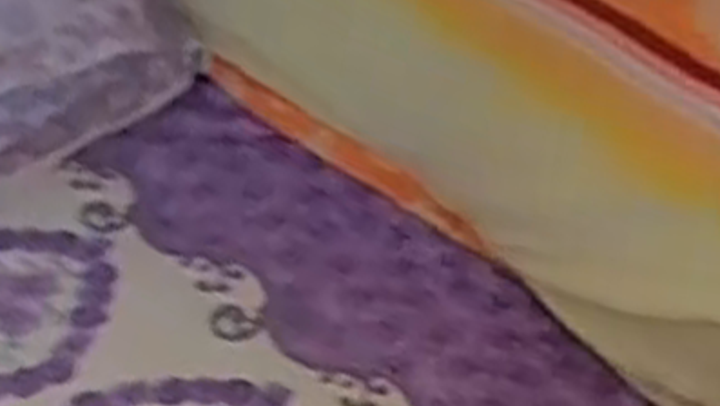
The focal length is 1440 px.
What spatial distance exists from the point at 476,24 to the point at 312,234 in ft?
0.846

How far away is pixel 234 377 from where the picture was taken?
1.080 meters

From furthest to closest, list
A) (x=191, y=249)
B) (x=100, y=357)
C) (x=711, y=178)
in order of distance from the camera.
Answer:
(x=191, y=249)
(x=100, y=357)
(x=711, y=178)

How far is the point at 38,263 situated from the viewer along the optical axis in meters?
1.125

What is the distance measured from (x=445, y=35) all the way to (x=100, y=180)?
321 mm

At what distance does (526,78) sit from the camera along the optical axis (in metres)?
0.999

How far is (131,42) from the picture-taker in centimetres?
115.8

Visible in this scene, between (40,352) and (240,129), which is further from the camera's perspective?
(240,129)

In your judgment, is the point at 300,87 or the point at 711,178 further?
the point at 300,87

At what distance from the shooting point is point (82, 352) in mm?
1065

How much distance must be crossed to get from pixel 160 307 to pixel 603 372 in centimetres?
34.2

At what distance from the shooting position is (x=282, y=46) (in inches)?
47.56

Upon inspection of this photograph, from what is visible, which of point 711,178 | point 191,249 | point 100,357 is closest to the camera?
point 711,178

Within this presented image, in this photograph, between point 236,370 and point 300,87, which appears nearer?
point 236,370

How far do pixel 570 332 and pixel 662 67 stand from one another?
0.287 m

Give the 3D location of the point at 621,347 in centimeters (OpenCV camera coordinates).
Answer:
(19.1, 10.6, 105.1)

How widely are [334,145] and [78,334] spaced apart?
28.8 cm

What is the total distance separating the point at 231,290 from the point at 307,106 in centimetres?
19.7

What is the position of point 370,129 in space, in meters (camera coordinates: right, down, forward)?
(0.009, -0.061, 1.196)

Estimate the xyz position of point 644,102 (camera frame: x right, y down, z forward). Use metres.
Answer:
(0.181, -0.064, 0.916)

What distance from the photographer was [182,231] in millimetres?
1185

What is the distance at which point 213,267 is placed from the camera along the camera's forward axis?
3.737 feet

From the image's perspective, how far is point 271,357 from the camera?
43.14 inches
